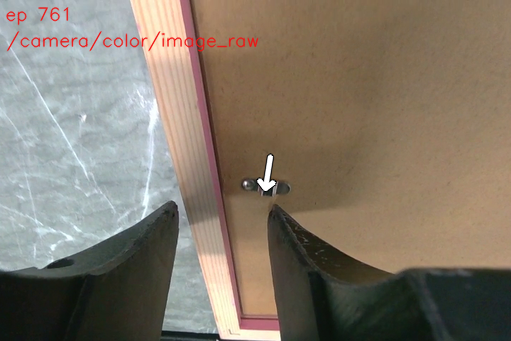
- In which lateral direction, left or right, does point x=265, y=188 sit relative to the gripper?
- Right
